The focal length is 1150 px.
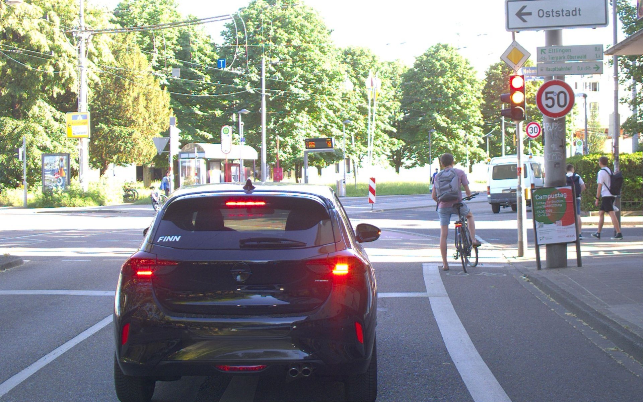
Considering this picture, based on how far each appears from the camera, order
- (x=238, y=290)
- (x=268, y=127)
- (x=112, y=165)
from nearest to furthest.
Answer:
(x=238, y=290)
(x=112, y=165)
(x=268, y=127)

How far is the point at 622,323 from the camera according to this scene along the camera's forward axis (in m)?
10.8

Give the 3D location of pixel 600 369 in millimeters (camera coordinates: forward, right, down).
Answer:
(9009, 2204, 1344)

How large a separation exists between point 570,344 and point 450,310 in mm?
2661

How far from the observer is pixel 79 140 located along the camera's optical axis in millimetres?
61412

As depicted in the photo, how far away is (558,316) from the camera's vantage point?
12331mm

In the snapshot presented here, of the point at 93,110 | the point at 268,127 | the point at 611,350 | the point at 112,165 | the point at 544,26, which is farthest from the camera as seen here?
the point at 268,127

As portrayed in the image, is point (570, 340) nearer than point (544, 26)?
Yes

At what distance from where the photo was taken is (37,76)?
59.2 meters

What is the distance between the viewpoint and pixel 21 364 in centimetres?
901

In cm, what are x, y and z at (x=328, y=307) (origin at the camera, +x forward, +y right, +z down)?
(699, 6, 67)

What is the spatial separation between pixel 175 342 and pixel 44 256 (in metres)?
14.3

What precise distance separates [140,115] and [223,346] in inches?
2241

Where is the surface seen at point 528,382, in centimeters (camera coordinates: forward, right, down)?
(850, 155, 137)

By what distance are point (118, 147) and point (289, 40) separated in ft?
50.7

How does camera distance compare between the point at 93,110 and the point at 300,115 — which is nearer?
the point at 93,110

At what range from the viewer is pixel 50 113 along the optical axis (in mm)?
60749

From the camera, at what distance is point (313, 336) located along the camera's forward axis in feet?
22.9

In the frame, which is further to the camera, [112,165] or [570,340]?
[112,165]

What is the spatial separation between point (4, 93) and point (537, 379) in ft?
182

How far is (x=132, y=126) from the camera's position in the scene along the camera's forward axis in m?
62.8

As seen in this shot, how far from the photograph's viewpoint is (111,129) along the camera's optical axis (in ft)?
205

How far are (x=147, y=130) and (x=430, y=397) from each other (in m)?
56.3
